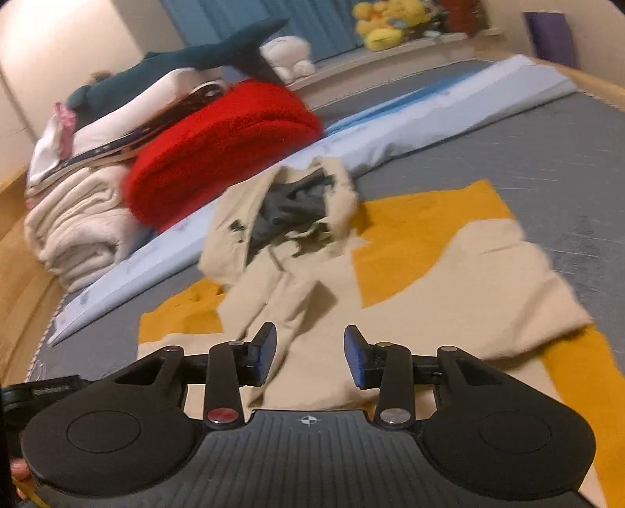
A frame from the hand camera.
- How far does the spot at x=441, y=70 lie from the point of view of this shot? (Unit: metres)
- roughly 0.878 m
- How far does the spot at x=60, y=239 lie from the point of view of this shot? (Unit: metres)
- roughly 0.747 m
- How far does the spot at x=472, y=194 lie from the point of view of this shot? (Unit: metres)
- roughly 0.365 m
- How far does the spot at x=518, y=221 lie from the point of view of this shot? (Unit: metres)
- roughly 0.298 m
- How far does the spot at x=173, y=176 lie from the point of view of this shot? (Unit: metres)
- roughly 0.678 m
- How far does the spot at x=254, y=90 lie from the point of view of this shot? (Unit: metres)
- roughly 0.687 m
